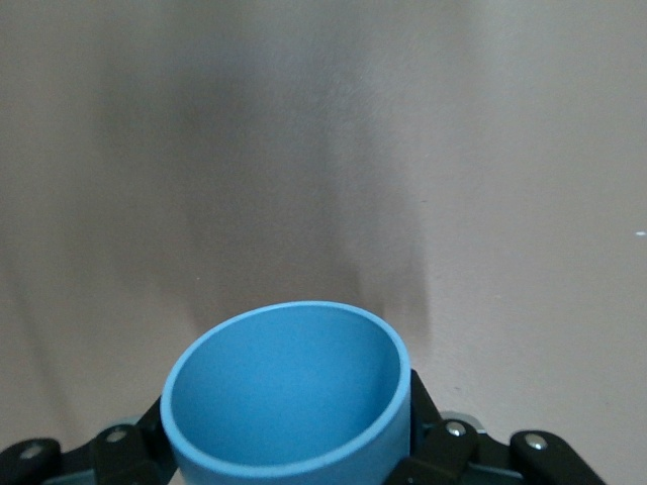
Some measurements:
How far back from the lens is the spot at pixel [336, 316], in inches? around 5.9 in
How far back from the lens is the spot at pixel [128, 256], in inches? around 7.1 in
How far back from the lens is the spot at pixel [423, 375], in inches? around 7.0 in
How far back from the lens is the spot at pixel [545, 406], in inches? around 7.0 in
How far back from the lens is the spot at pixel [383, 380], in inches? around 5.5 in
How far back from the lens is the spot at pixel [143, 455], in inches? around 4.1 in
